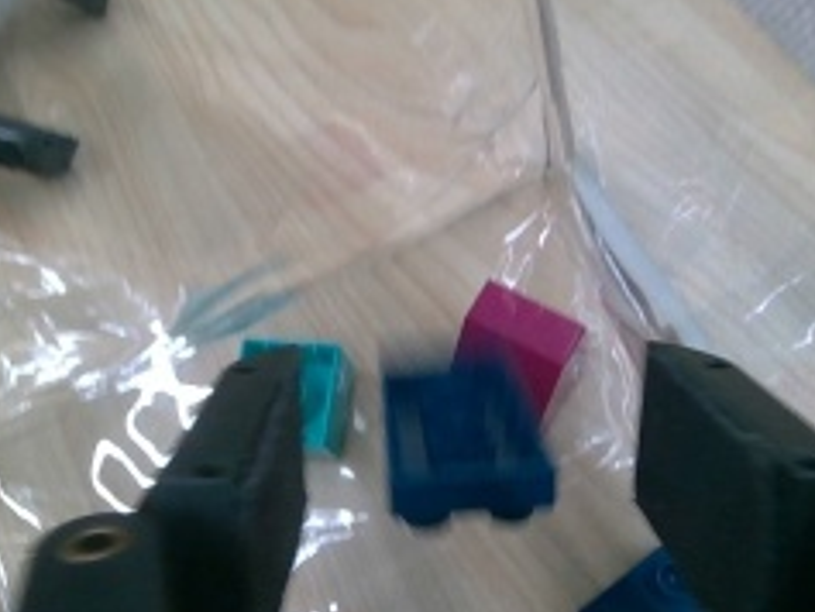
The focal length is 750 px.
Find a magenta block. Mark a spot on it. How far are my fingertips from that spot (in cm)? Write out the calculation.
Where the fingertips would meet: at (466, 391), depth ≈ 11.2 cm
Magenta block: at (517, 331), depth ≈ 20.7 cm
Ahead = object depth − fingertip depth = 20.7 − 11.2 = 9.5 cm
Right of the fingertips ≈ 2.2 cm
Down from the fingertips ≈ -1.1 cm
Total distance = √(ahead² + right² + down²) = √(9.5² + 2.2² + (-1.1)²) = 9.8 cm
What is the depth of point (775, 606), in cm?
7.2
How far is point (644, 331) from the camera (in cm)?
23.6
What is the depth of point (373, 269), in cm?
25.8
